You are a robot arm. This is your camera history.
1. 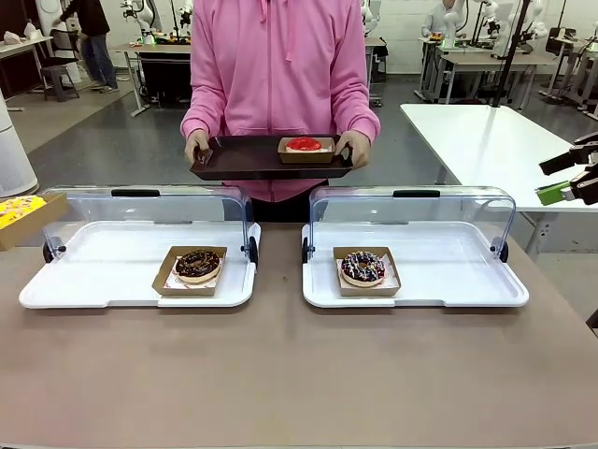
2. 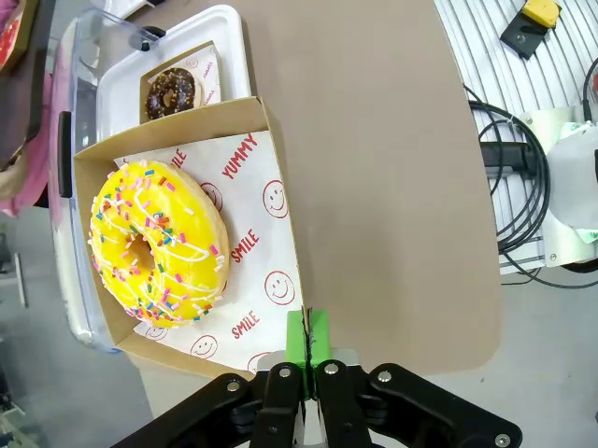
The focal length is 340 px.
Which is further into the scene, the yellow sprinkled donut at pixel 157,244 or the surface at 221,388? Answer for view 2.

the yellow sprinkled donut at pixel 157,244

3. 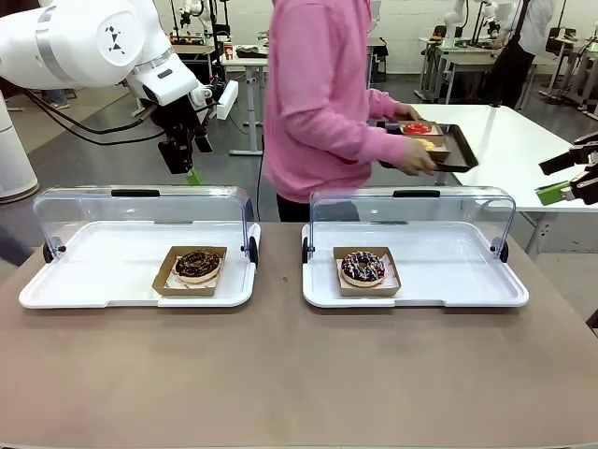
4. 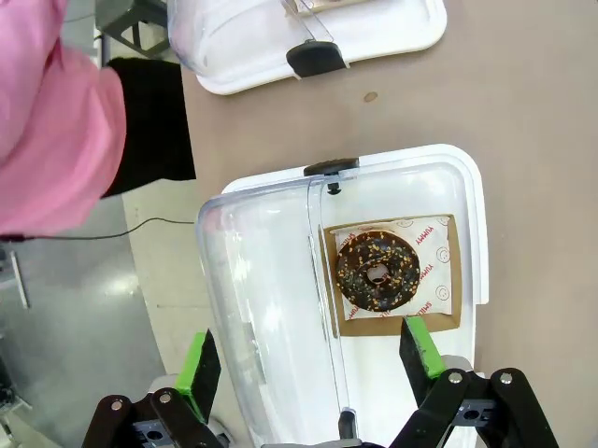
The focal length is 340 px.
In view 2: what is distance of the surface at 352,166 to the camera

15.1 inches

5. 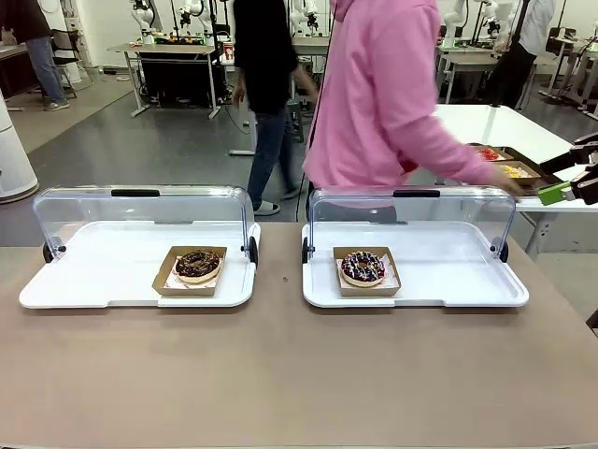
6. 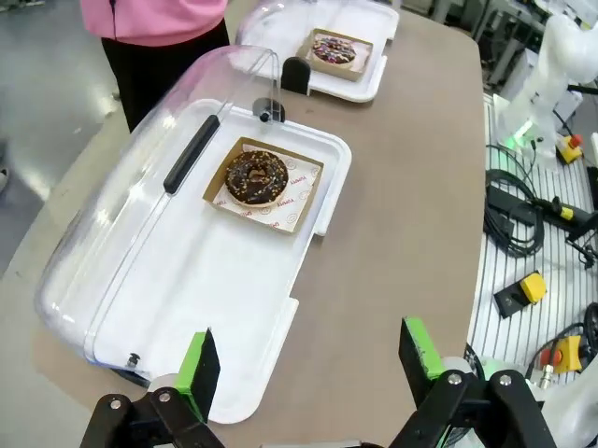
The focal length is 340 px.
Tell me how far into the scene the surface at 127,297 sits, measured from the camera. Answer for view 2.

6.6 inches

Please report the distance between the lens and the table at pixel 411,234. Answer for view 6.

19.9 inches

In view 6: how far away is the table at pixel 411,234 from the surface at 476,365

11.6 inches

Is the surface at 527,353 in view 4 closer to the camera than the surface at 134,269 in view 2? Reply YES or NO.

NO

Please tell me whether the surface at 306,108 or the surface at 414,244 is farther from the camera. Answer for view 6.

the surface at 306,108

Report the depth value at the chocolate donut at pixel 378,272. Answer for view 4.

14.0 inches

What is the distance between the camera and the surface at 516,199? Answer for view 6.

28.5 inches

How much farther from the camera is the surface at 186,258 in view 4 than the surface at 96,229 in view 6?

49.6 inches

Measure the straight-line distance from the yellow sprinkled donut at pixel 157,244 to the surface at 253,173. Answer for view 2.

2.4 inches

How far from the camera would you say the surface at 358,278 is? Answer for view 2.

15.2 inches

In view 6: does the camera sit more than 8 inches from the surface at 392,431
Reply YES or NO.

YES

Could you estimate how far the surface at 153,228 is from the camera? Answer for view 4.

62.6 inches

